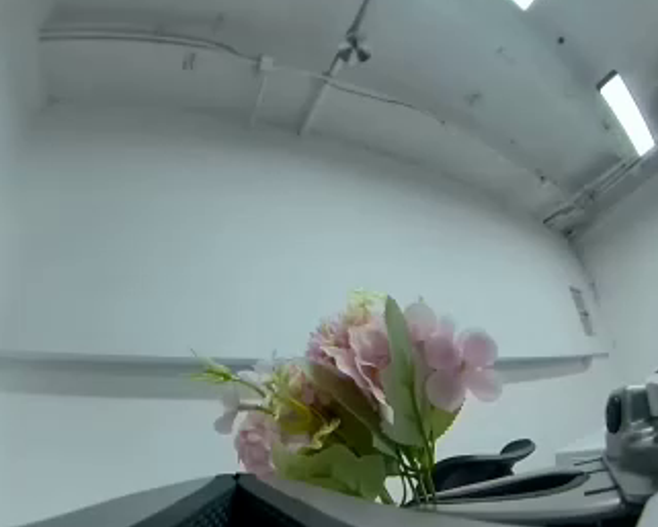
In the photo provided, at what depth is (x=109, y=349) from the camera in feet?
1.412

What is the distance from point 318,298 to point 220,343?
227 millimetres

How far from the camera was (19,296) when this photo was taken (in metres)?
0.374

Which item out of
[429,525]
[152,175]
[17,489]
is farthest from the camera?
[152,175]

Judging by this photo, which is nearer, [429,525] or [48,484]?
[429,525]

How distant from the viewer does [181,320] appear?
508mm

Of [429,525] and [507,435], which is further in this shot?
[507,435]

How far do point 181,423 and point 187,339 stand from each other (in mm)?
160

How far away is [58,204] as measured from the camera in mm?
470

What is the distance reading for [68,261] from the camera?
445 millimetres

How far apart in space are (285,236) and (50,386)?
0.563 metres

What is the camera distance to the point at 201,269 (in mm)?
561

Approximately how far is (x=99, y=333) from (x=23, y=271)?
0.653 feet

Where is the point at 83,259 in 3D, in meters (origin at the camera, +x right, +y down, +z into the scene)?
(-0.447, -0.028, 0.460)

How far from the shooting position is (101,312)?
445 mm

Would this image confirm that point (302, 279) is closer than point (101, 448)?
No

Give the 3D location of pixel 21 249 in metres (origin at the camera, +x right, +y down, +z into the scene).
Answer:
(-0.561, -0.060, 0.402)

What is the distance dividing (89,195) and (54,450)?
511mm

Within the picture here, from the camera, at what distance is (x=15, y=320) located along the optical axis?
0.355 metres

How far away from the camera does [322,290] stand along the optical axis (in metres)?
0.664

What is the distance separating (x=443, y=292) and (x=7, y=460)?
1038 millimetres

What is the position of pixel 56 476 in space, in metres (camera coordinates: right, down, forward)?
(-0.455, 0.363, 0.310)

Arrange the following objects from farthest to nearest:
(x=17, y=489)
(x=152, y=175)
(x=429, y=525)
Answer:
1. (x=152, y=175)
2. (x=17, y=489)
3. (x=429, y=525)
